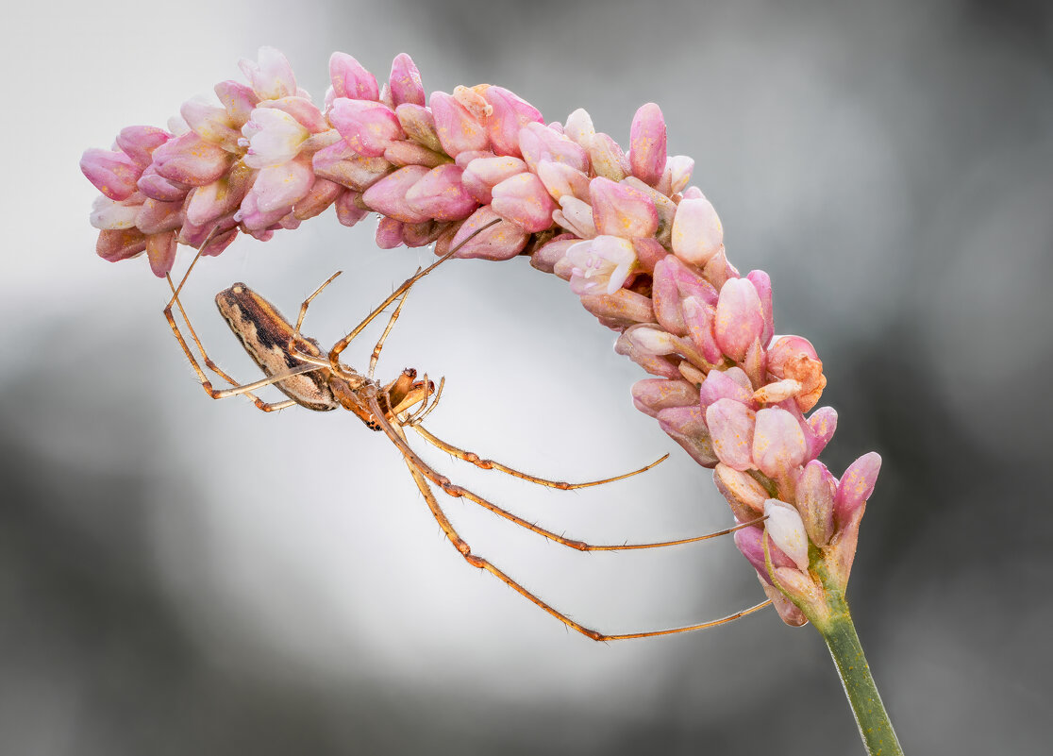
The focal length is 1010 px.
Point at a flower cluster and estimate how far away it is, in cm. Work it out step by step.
Pixel: (543, 219)
Edge pixels: (189, 106), (877, 459)
Size in the image = sqrt((877 - 189)^2 + (459 - 106)^2) = 773 px
True size ≈ 2.5 cm
Depth = focal length * true size / size in the image = 1010 * 2.5 / 773 = 3.3 cm
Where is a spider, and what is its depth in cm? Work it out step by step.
Pixel: (383, 415)
Edge pixels: (169, 280), (711, 626)
Size in the image = sqrt((711 - 169)^2 + (626 - 280)^2) = 643 px
True size ≈ 2.8 cm
Depth = focal length * true size / size in the image = 1010 * 2.8 / 643 = 4.4 cm
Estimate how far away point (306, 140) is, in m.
0.04
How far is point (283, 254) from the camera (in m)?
0.05
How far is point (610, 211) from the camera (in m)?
0.03
